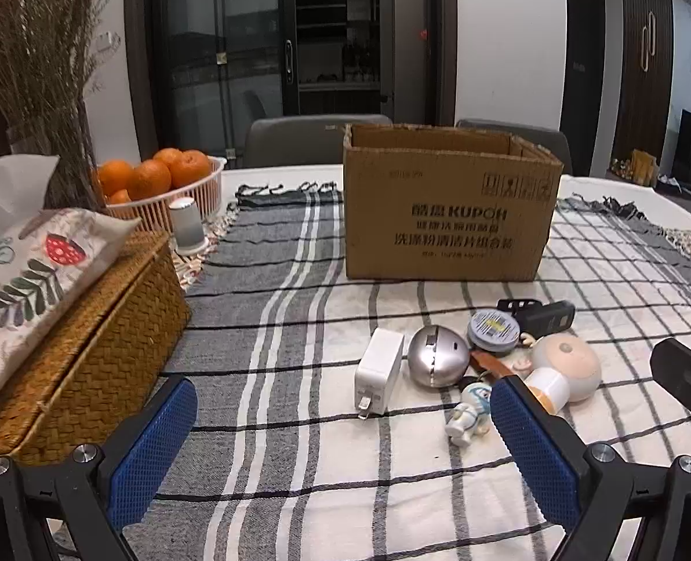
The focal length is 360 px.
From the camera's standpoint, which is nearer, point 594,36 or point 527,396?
point 527,396

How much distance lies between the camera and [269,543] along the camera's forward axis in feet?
0.559

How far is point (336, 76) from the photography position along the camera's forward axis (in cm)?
299.7

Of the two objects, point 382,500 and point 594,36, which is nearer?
point 382,500

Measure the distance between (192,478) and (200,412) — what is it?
61 mm

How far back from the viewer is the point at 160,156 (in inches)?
20.42

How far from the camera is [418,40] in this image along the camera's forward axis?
57.57 inches

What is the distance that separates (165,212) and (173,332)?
0.254 metres

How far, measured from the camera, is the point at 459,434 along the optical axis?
22.0 centimetres

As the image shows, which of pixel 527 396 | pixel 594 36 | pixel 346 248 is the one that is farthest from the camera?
pixel 594 36

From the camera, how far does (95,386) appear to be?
0.627 ft

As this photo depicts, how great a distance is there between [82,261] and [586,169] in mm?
3547

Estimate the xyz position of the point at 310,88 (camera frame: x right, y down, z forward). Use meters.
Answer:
(-0.337, -1.851, 3.085)

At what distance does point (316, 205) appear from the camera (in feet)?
1.925

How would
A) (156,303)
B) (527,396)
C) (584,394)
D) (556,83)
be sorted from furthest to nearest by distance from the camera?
(556,83)
(156,303)
(584,394)
(527,396)

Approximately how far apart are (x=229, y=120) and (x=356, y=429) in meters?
1.720

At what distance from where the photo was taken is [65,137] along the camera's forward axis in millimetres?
306

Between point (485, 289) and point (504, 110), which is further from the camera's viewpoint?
point (504, 110)

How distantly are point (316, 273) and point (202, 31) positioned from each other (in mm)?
1623

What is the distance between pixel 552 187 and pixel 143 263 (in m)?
0.397

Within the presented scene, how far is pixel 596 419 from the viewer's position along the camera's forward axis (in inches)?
8.93

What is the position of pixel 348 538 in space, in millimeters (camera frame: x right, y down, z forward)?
(2, 156, 174)

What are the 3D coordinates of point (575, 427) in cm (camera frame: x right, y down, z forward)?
(18.5, 11.8, 22.5)
